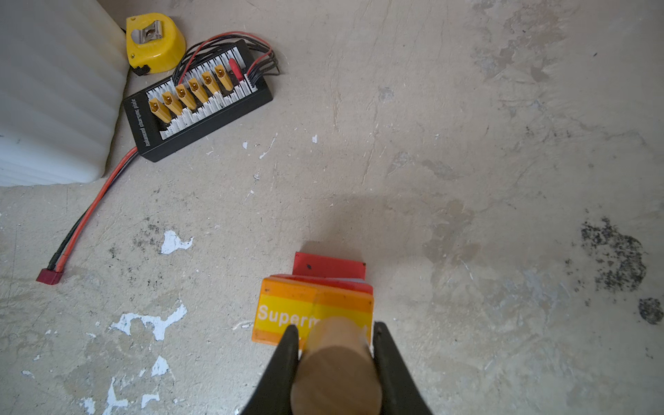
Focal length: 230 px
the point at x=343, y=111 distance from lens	9 inches
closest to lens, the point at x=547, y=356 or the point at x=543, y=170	the point at x=547, y=356
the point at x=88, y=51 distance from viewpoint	9 inches
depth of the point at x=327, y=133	9 inches
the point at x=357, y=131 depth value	9 inches
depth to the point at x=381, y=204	9 inches
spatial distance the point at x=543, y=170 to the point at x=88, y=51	17 inches
